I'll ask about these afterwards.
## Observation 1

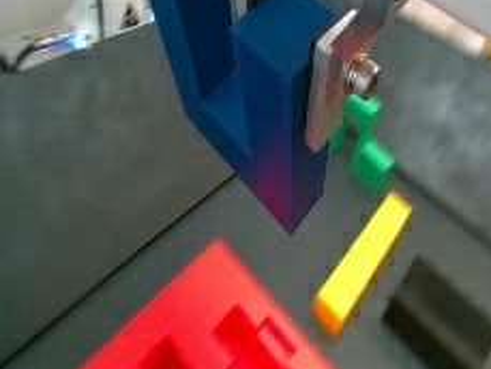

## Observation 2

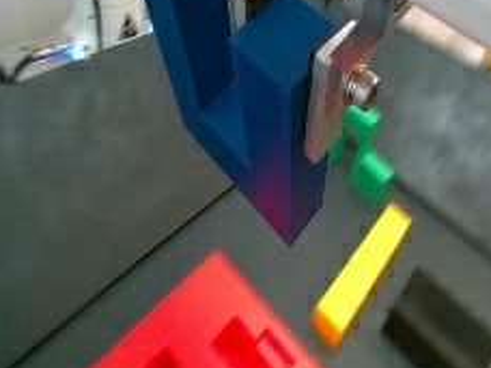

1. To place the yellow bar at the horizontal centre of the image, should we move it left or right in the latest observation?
Left.
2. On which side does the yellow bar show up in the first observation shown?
Right.
